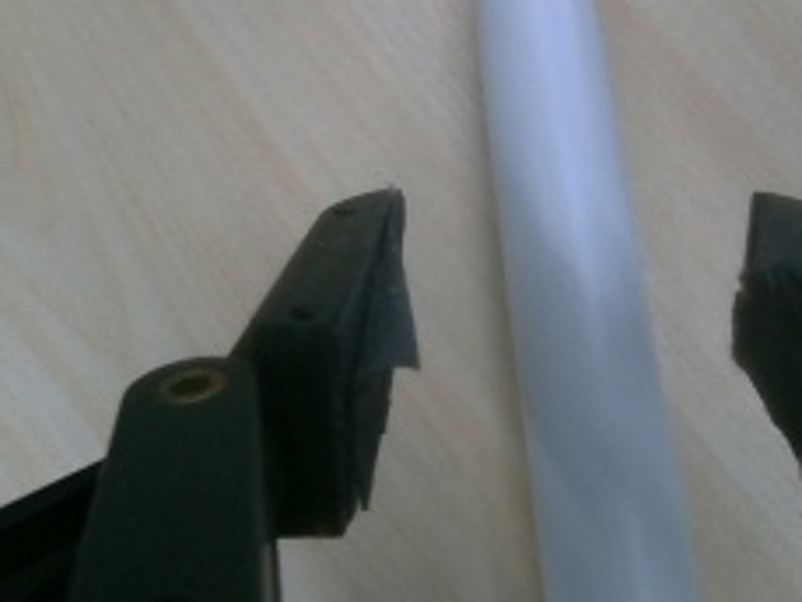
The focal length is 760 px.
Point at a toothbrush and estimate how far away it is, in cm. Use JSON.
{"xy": [604, 477], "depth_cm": 13.1}
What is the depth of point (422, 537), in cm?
14.4
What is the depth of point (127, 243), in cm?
15.5
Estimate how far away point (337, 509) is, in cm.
7.0
